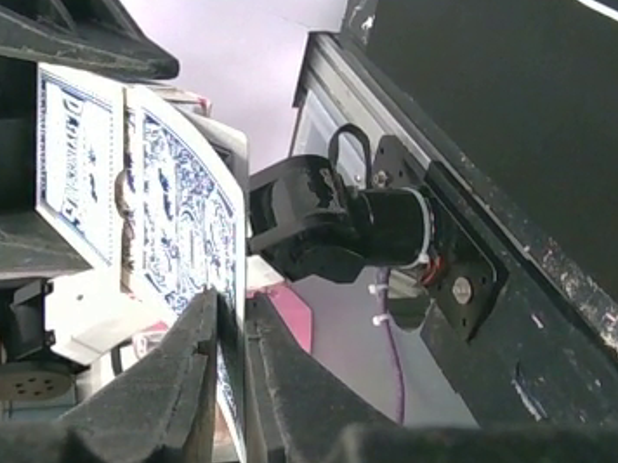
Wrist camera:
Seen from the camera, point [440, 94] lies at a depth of fifty-four centimetres.
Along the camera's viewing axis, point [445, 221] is fifty-four centimetres out.
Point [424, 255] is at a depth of fifty-four centimetres.
